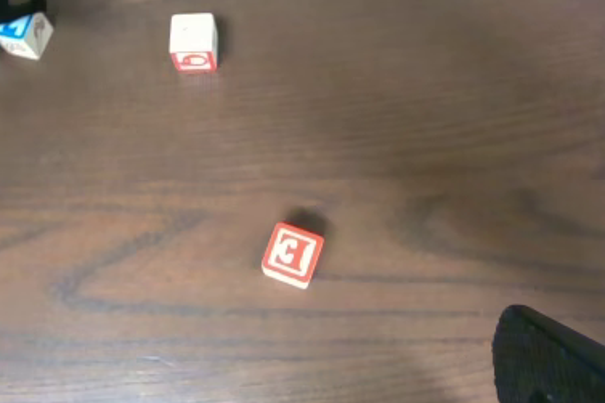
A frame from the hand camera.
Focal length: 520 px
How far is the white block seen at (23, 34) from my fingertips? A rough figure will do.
About 35 cm.
